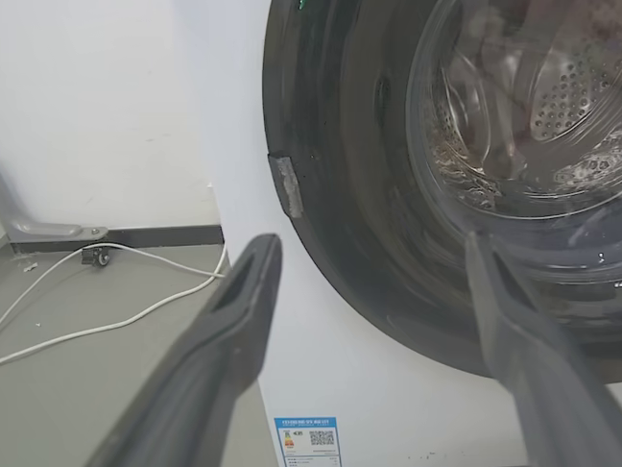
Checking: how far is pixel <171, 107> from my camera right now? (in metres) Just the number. 0.992
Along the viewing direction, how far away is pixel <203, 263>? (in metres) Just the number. 1.128
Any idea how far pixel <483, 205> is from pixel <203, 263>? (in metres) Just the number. 0.830
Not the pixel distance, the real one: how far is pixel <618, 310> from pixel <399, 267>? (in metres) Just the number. 0.202
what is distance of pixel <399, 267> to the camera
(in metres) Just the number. 0.383
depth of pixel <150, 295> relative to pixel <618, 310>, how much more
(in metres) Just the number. 0.677
